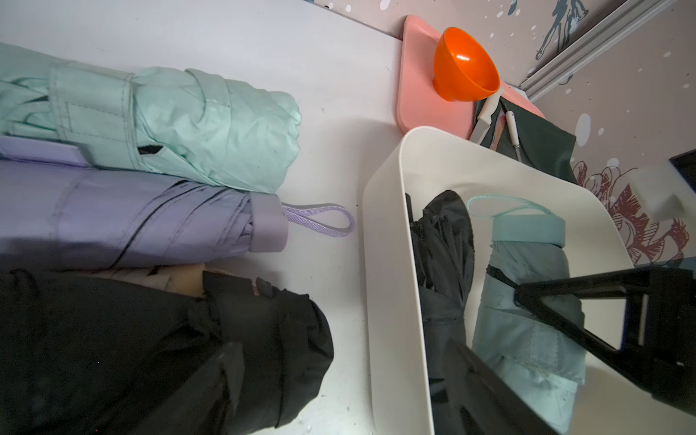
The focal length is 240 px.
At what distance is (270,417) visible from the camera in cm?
12.4

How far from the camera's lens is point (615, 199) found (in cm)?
50.2

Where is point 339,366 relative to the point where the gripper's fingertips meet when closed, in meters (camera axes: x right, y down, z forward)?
(-0.003, 0.062, 0.094)

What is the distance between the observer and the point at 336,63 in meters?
0.314

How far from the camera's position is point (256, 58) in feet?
0.854

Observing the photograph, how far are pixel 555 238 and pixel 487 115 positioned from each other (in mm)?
274

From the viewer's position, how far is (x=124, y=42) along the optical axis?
0.204 metres

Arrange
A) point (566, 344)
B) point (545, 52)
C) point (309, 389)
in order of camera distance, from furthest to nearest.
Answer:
point (545, 52)
point (566, 344)
point (309, 389)

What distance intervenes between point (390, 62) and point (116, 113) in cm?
34.9

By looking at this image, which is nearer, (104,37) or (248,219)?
(248,219)

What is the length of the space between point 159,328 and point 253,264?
0.091 meters

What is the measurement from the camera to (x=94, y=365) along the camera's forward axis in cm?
8.0

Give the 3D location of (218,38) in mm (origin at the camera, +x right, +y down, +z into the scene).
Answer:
(-127, -166, 248)

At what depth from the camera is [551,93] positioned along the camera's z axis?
1.965ft

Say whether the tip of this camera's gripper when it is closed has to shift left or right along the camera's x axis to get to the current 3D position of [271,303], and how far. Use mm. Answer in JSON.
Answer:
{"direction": "left", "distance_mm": 41}

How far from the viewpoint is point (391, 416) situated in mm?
157

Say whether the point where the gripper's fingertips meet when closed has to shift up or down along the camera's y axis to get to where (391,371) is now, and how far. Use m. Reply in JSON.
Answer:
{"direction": "down", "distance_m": 0.049}

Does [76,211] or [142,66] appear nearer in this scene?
[76,211]

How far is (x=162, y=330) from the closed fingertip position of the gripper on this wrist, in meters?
0.072

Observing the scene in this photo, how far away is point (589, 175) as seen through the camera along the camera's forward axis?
1.763 feet

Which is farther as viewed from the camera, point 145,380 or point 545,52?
point 545,52

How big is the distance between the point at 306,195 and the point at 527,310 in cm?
20.6

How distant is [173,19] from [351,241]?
26.2 centimetres

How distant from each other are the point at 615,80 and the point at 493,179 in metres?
0.491

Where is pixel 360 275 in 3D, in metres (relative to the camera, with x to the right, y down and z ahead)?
(0.015, 0.054, 0.224)

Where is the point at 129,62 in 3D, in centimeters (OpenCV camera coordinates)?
(-17.6, -11.6, 20.0)

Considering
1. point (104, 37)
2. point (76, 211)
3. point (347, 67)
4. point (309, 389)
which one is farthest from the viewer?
point (347, 67)
